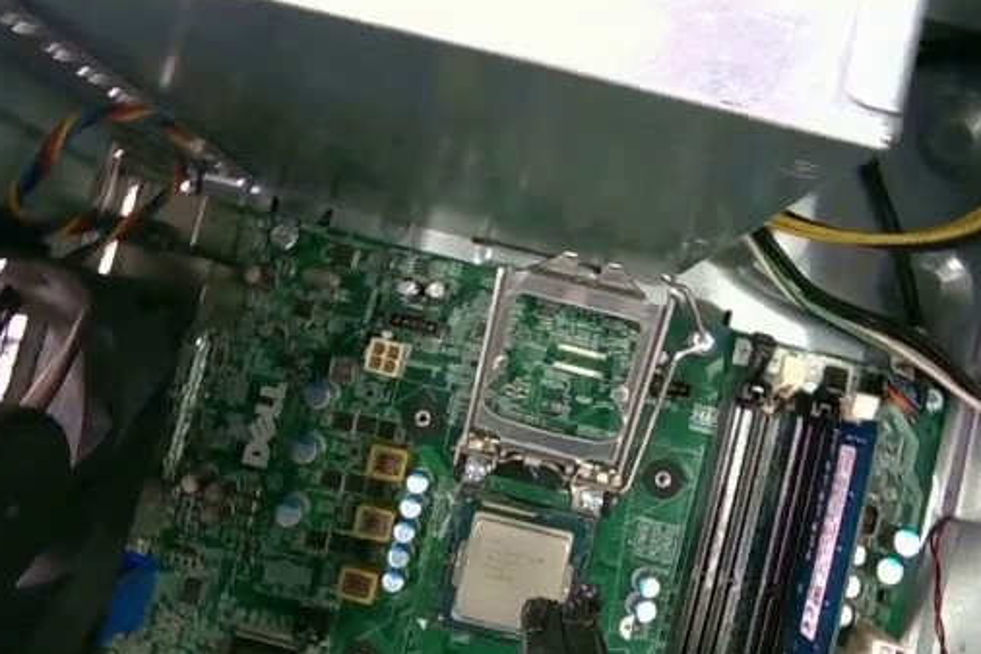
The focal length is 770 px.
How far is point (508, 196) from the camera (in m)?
0.17
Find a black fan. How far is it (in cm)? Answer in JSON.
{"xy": [18, 490], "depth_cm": 13.7}
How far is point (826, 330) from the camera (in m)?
0.24
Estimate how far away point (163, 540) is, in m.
0.23
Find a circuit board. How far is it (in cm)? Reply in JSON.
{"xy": [332, 561], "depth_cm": 23.1}
